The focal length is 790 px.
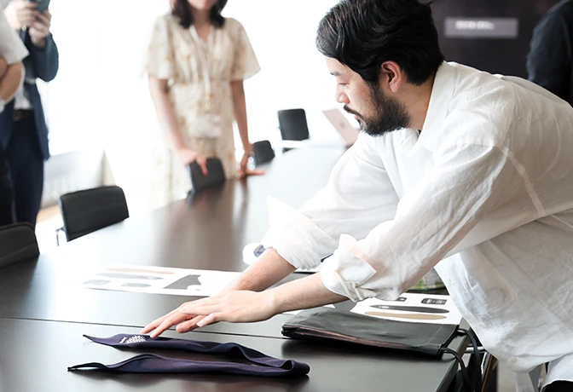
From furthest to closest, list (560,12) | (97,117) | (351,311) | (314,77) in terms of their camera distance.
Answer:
1. (314,77)
2. (97,117)
3. (560,12)
4. (351,311)

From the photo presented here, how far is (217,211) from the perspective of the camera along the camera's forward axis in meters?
3.09

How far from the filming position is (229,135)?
4273mm

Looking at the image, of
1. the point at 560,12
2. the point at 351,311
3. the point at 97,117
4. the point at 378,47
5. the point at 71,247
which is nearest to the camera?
the point at 378,47

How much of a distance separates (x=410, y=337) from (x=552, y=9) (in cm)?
271

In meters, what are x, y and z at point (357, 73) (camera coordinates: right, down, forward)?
(0.13, -0.23, 1.47)

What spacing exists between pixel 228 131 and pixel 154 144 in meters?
0.41

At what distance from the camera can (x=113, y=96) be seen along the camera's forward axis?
6680 mm

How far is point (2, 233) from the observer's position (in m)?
2.30

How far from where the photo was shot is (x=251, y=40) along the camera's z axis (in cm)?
845

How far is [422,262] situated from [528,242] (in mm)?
232

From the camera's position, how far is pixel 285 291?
1.52 metres

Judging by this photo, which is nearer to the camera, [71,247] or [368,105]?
[368,105]

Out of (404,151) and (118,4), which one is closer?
(404,151)

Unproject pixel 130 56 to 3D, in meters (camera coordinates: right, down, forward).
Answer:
(-1.33, -1.19, 6.71)

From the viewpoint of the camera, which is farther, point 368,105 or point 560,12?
point 560,12

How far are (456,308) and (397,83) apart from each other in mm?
575

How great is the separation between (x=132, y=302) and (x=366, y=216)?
0.60 m

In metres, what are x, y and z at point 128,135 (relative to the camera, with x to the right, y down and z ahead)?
(-1.37, -0.53, 6.84)

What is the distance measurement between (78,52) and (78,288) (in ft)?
15.0

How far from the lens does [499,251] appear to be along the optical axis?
4.87 ft

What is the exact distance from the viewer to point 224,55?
405 cm

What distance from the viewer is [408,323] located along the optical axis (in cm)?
170
